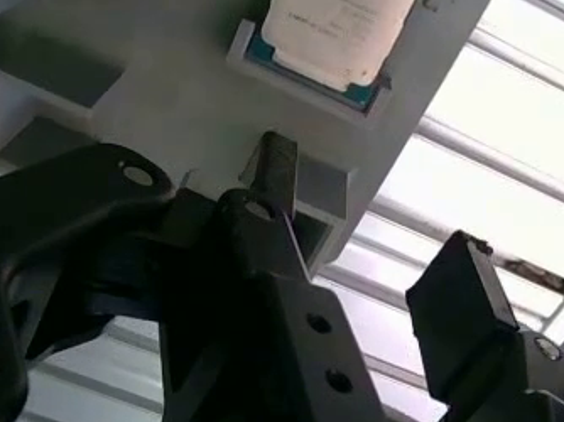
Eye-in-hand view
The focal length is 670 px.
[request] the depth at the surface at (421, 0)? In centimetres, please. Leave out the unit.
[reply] 22
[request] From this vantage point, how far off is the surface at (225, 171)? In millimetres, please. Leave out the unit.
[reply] 274
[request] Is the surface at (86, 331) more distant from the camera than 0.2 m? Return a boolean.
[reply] False
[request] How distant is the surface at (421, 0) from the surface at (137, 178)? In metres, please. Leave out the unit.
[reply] 0.15
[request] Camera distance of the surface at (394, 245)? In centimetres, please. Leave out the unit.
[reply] 29
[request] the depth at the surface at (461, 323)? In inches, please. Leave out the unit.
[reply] 5
